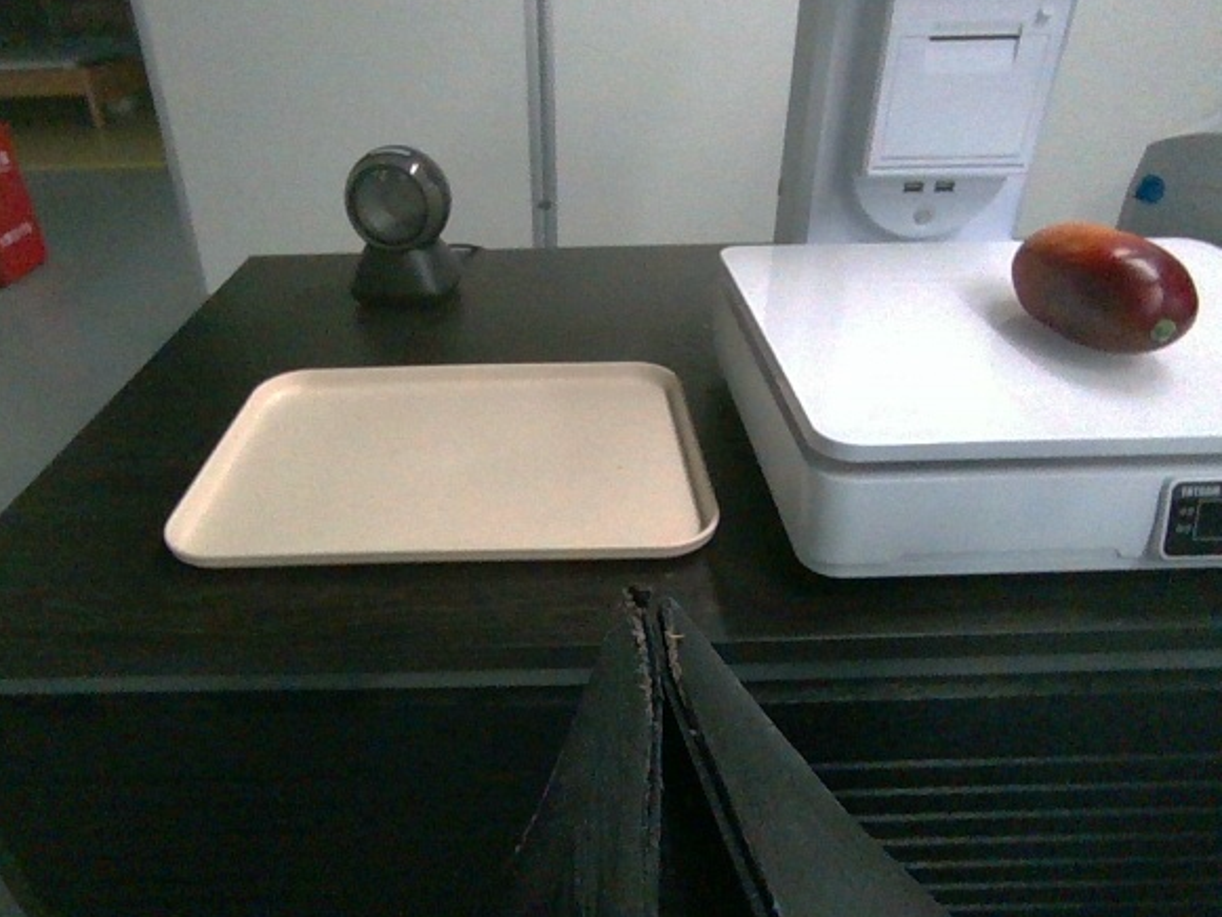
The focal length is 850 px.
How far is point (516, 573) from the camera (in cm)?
43.9
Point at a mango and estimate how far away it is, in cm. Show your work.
Location: (1107, 284)
Edges: (1088, 348), (1119, 232)
Size in the image = √((1119 − 1088)² + (348 − 232)²) = 120 px
Physical size ≈ 6.1 cm
Distance = focal length × physical size ÷ size in the image = 850 × 6.1 ÷ 120 = 43.2 cm
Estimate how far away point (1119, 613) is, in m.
0.396
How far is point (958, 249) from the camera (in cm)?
59.3
